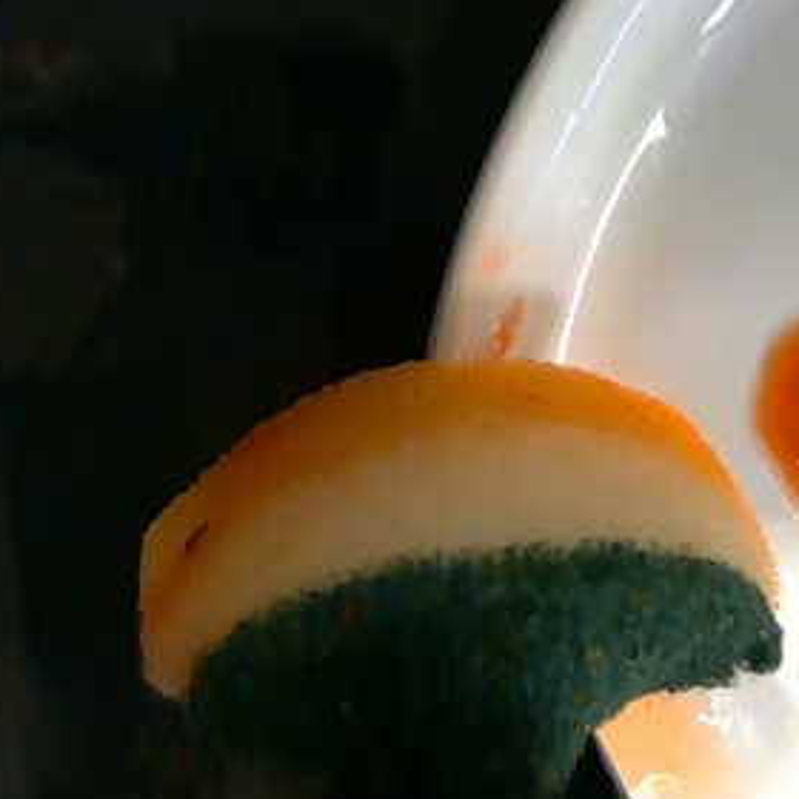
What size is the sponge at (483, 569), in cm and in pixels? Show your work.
Actual size ≈ 4.9 cm
Endpoints: (242, 748), (685, 421)
Apparent size = sqrt((685 - 242)^2 + (748 - 421)^2) = 551 px
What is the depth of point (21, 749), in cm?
10.8
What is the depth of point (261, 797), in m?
0.115
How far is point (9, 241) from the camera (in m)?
0.094
